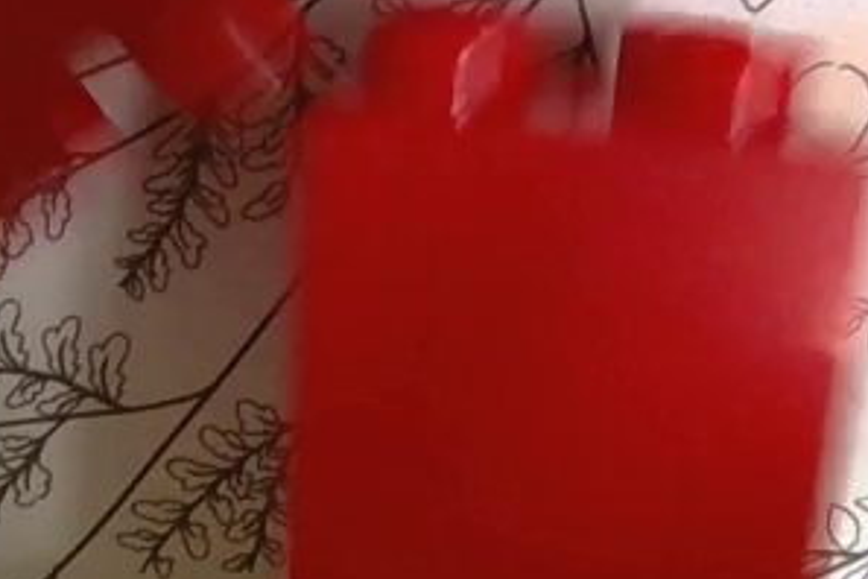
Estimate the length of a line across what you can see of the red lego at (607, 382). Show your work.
Actual size ≈ 3.5 cm
Endpoints: (294, 363), (837, 396)
Apparent size = sqrt((837 - 294)^2 + (396 - 363)^2) = 544 px
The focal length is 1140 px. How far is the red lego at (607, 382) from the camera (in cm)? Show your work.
Distance from the camera = focal length * actual size / apparent size = 1140 * 3.5 / 544 = 7.3 cm
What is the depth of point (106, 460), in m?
0.096
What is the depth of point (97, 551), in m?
0.098
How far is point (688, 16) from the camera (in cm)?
9.6
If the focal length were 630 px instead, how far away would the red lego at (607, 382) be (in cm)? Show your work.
Distance from the camera = focal length * actual size / apparent size = 630 * 3.5 / 544 = 4.1 cm
